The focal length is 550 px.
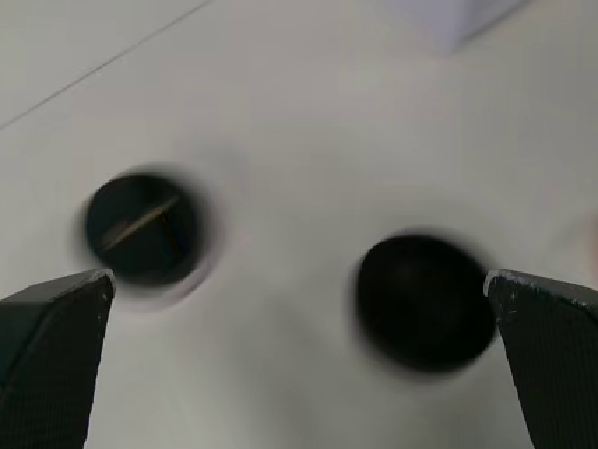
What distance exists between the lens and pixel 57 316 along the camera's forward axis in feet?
0.232

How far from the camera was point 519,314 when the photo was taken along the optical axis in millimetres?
94

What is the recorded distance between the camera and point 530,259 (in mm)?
220

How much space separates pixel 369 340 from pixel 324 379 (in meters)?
0.021

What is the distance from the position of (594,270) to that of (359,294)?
0.091 meters

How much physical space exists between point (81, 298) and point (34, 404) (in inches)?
0.81

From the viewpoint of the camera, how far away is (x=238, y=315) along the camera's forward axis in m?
0.214

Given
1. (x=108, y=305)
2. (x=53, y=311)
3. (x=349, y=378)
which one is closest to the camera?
(x=53, y=311)

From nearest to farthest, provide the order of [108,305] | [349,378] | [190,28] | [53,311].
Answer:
[53,311] < [108,305] < [349,378] < [190,28]

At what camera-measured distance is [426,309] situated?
0.189m

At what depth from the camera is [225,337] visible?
0.687ft

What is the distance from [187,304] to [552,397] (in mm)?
157

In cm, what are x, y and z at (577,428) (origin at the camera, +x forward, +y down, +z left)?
(7.7, 2.8, -3.8)

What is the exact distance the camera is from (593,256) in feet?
0.721

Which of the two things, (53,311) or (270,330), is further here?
(270,330)

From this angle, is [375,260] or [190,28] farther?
[190,28]

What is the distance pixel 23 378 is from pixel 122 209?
6.71 inches

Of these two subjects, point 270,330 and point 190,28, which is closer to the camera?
point 270,330

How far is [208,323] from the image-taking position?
0.698ft

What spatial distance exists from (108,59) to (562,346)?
286mm

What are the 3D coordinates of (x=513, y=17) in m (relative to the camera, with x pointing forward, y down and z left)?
(0.291, -0.104, -0.108)

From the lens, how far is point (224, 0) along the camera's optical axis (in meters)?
0.321

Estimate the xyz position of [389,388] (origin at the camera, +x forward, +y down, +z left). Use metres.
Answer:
(0.190, 0.056, -0.030)
